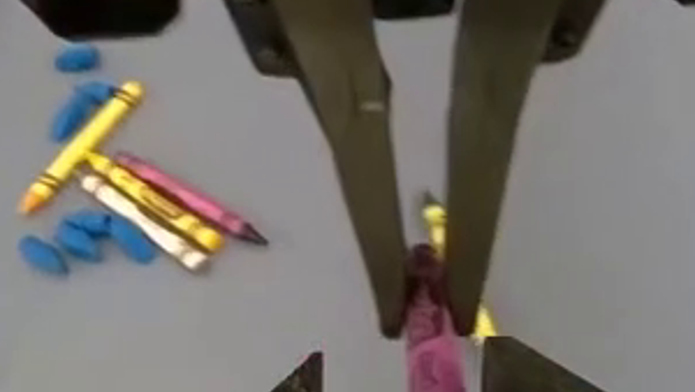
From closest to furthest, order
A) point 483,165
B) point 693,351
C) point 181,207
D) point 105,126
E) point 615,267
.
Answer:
point 483,165 → point 693,351 → point 615,267 → point 181,207 → point 105,126

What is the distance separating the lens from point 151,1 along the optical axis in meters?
0.192

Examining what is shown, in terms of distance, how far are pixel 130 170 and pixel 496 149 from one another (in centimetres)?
26.0

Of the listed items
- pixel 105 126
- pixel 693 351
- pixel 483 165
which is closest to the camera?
pixel 483 165

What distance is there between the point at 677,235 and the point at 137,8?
0.248 m

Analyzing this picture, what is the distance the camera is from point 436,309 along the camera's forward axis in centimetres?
13.5

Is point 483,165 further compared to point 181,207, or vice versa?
point 181,207

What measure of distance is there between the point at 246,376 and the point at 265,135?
0.420ft

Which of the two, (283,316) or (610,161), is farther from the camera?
(610,161)

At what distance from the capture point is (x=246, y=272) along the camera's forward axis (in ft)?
1.081

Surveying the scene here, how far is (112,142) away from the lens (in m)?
0.379

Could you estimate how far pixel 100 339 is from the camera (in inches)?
12.36

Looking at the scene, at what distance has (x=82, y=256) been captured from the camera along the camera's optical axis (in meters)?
0.337

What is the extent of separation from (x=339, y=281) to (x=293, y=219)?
40 millimetres

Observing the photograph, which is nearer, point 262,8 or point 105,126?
point 262,8

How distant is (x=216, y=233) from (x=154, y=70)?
11.8 centimetres

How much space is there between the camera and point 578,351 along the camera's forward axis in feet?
0.984

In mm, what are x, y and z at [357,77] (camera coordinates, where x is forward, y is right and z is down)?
(143, 2, -22)

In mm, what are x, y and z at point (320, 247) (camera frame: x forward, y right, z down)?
(336, -13, 23)

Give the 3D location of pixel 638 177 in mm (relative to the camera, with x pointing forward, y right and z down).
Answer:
(348, 132, -8)

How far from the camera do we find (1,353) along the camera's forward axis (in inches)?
12.32

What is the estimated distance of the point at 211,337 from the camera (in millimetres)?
312

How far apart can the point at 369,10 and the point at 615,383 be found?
0.209 metres
